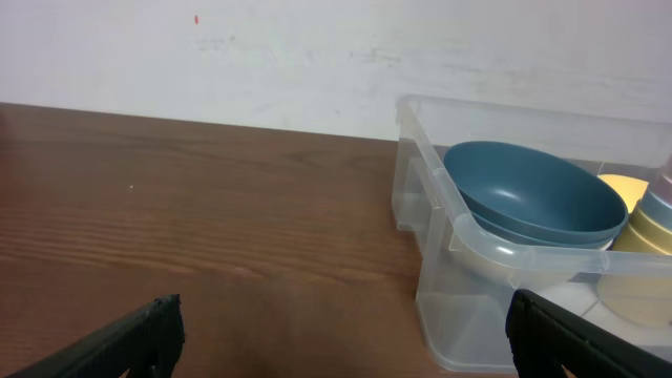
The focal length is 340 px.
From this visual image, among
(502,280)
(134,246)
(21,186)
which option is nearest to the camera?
(502,280)

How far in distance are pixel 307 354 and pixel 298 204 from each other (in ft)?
0.653

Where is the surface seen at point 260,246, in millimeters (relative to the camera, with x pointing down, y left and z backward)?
(58, 80, -353)

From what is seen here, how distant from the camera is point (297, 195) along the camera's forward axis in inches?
17.31

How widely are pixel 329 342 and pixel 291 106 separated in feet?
1.388

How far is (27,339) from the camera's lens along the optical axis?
0.244 m

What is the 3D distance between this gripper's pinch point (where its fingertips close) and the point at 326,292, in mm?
224

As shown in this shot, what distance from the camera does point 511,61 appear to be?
0.550 metres

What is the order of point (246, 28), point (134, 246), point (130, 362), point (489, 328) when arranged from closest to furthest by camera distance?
point (130, 362), point (489, 328), point (134, 246), point (246, 28)

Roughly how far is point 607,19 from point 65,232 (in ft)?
2.534

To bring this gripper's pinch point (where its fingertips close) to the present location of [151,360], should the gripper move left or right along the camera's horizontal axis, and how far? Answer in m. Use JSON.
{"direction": "left", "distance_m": 0.045}

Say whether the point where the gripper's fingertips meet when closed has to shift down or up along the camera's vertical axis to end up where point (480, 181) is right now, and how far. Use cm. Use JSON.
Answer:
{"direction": "up", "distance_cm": 4.4}

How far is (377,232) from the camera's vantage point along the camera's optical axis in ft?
1.295

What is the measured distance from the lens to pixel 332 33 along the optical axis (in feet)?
1.736

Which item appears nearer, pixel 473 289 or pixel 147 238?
pixel 473 289

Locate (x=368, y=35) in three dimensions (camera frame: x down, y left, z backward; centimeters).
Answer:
(-24.2, -4.7, -53.1)

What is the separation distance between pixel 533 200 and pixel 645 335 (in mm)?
177

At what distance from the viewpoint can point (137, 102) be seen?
58.5cm

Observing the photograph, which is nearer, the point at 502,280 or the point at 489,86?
the point at 502,280

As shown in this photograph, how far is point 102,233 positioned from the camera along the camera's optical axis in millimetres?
342

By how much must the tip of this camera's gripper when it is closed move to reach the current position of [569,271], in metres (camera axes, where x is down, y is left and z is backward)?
(0.011, -0.128, -0.090)

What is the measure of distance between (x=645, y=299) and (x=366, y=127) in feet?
1.508

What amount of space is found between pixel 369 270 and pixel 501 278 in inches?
6.29

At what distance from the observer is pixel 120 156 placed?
1.546 ft

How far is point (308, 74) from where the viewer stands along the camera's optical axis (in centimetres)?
56.1

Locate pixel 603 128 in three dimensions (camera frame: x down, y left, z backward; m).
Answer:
(-0.076, -0.330, -0.419)

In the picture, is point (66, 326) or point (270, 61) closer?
point (66, 326)
